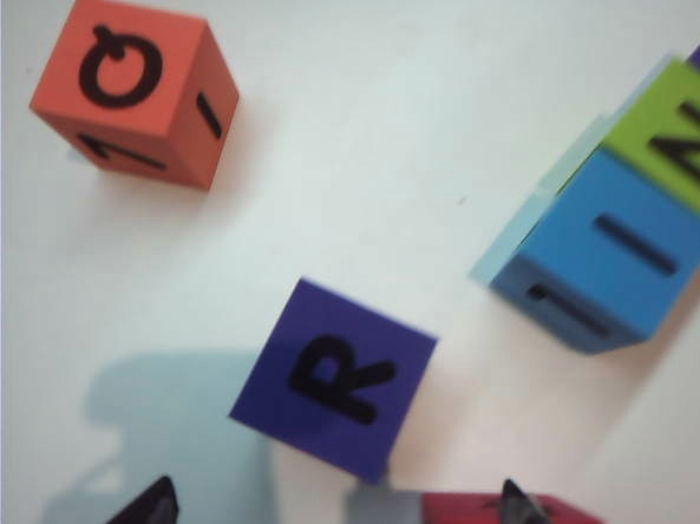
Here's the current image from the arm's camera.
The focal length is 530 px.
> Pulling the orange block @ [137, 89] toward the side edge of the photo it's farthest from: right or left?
Right.
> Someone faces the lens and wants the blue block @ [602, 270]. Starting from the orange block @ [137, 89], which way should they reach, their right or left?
Left.
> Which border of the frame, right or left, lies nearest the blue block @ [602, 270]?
Right.
